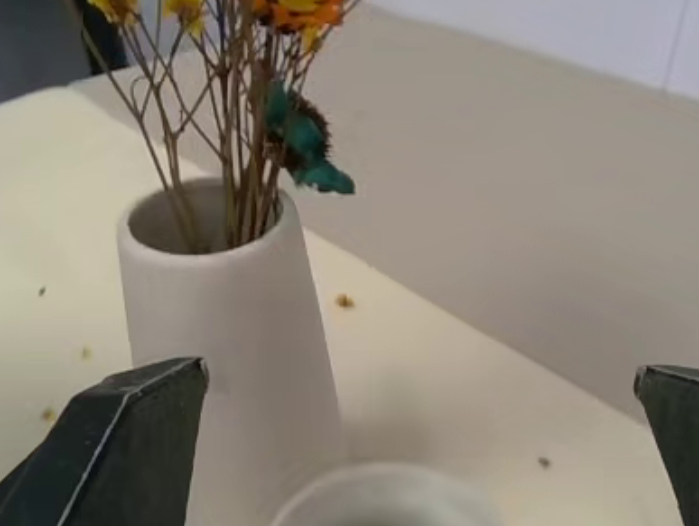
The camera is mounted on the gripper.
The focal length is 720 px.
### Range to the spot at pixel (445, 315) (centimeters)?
Around 41.2 centimeters.

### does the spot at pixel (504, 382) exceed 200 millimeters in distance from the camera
Yes.

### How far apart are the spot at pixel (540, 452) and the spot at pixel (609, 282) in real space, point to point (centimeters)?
Around 14.9 centimeters.

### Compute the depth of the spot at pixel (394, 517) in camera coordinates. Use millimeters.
Around 155 millimeters.

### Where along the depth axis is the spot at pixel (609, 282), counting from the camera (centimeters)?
Around 43.3 centimeters.

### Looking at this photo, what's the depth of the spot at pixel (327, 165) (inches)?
Around 8.9 inches.

